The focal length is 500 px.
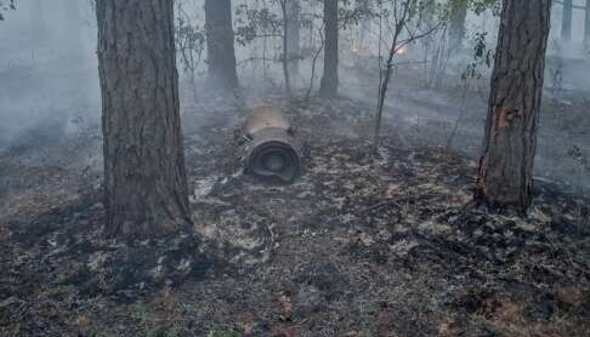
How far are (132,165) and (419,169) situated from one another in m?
3.87

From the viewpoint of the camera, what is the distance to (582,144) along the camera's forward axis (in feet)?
30.6

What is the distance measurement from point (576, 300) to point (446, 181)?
7.79 ft

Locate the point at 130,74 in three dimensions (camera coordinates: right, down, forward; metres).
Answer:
(-1.57, -0.91, 4.87)

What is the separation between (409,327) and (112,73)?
3.57 m

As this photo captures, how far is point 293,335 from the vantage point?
4.01 metres

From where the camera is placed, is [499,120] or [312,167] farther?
[312,167]

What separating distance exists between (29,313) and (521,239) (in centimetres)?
452

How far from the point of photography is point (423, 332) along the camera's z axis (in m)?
3.94

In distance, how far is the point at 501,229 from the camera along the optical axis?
16.4ft

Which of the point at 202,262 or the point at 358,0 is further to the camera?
the point at 358,0

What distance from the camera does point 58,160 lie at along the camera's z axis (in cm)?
868

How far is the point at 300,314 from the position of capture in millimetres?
4248

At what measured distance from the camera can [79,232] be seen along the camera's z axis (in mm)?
5487

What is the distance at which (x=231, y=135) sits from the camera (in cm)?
891

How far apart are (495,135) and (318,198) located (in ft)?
7.39

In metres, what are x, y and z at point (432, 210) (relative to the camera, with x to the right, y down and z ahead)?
(1.55, 0.47, 5.55)

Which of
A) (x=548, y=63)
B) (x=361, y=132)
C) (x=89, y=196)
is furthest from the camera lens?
(x=548, y=63)

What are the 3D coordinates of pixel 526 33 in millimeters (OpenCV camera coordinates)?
(2367, -1385, 4942)

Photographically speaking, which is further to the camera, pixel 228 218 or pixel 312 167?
pixel 312 167

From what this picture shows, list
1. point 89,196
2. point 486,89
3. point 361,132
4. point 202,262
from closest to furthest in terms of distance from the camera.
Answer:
1. point 202,262
2. point 89,196
3. point 361,132
4. point 486,89

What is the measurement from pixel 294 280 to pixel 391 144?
175 inches

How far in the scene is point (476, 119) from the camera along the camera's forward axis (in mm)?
11287
